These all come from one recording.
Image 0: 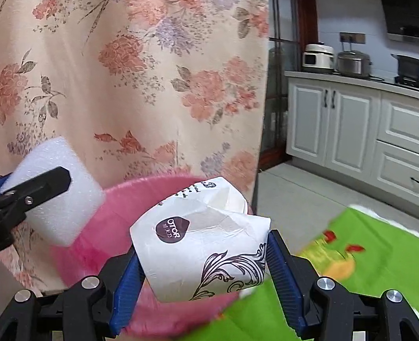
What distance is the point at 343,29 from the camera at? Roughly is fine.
The range from the camera to the point at 343,29 is 1646 millimetres.
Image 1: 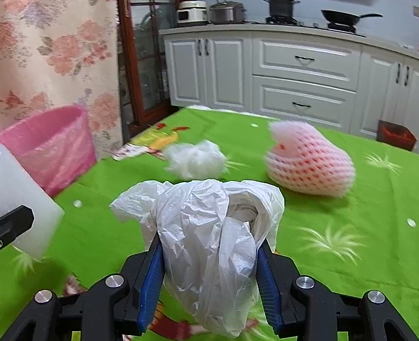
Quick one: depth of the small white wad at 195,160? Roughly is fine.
Measured from the camera, the small white wad at 195,160 is 281 millimetres away.
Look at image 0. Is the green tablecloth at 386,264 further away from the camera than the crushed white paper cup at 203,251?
yes
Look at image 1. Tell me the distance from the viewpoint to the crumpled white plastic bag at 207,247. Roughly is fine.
Seen from the camera, the crumpled white plastic bag at 207,247 lies at a depth of 99 millimetres.
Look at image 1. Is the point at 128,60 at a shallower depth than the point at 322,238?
no
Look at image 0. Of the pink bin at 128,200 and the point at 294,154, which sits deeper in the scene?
Ranking the pink bin at 128,200 and the point at 294,154 by depth, the farther comes out as the point at 294,154.
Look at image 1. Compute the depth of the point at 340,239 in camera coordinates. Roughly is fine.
In camera coordinates, the point at 340,239 has a depth of 208 millimetres.
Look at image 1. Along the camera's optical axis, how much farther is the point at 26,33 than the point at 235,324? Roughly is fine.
The depth of the point at 26,33 exceeds that of the point at 235,324 by 271 millimetres.
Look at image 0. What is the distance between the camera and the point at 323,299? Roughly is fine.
In camera coordinates, the point at 323,299 has a depth of 65 millimetres.
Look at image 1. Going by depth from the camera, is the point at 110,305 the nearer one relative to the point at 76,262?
yes
